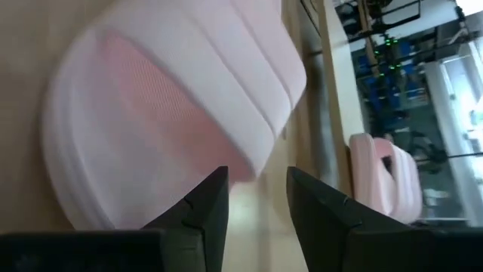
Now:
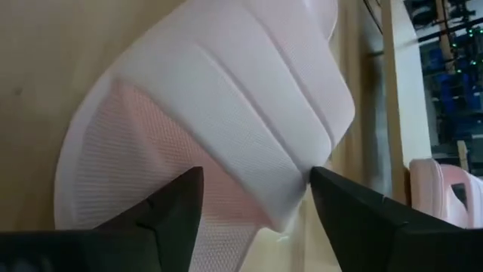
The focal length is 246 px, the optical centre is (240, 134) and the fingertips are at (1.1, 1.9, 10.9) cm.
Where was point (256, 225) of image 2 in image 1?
[232, 183]
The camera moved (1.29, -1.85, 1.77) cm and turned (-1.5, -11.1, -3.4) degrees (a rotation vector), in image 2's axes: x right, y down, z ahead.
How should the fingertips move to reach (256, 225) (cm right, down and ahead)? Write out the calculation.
In image 1: (232, 183)
Lens distortion: small
Without the rotation = (232, 183) rotated by (1.5, 11.1, 3.4) degrees = (277, 178)
Disparity in y = 178 - 225 = -47 px
Pixels from centre = 178 - 134 = 44 px
Depth = (focal length * move down - pixels from centre * move ahead) / disparity = (246 * (-1.85) - 44 * 1.77) / (-47) = (-455.1 - 77.88) / (-47) = -532.98 / (-47) = 11.3 cm
Right of the camera = (x - centre x) * depth / focal length = (256 - 240) * 11.3 / 246 = 0.7 cm
Down from the camera = (y - centre y) * depth / focal length = (225 - 134) * 11.3 / 246 = 4.2 cm
From the fingertips = (right, down, depth) - fingertips = (0.7, 4.2, 11.3) - (1.1, 1.9, 10.9) = (-0.4, 2.3, 0.4) cm
Between the fingers? no
